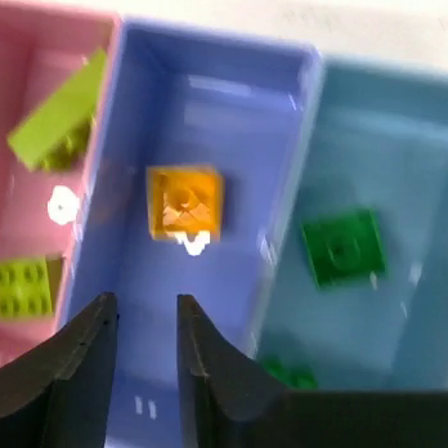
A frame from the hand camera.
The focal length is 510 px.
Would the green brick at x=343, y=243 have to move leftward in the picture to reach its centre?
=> yes
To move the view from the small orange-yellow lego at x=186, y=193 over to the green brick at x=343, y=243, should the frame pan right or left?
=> right
